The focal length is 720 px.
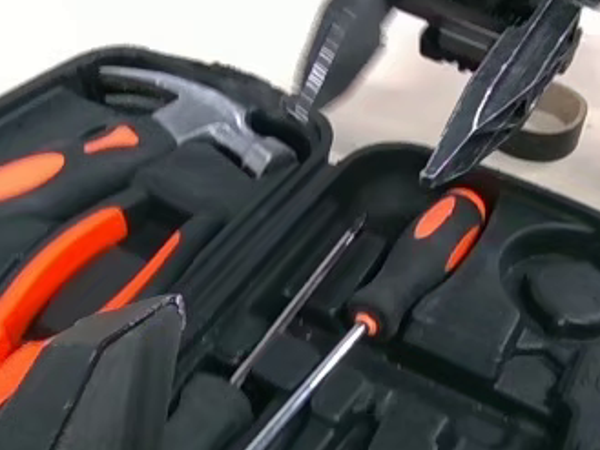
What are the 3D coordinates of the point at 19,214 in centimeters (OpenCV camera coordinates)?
(-10.1, -0.3, 27.2)

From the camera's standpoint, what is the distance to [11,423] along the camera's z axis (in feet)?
0.224

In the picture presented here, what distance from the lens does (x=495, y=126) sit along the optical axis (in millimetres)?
208

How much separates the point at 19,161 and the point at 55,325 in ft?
0.257

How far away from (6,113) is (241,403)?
179mm

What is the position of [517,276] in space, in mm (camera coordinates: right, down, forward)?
(81, 19, 264)

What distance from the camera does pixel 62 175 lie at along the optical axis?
0.284 metres

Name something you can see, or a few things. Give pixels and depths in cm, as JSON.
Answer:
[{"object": "open case", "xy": [515, 449], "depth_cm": 22.1}]

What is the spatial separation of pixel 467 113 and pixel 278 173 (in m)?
0.105

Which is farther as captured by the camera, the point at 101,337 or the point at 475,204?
the point at 475,204

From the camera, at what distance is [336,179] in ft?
0.948

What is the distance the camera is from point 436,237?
26.5 centimetres

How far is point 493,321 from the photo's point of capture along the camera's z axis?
0.781 feet

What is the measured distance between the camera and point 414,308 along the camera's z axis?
0.799 feet

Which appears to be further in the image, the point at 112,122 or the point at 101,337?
the point at 112,122

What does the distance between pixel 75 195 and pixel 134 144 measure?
3.5 cm

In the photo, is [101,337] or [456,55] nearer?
[101,337]

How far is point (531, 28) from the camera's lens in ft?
0.698
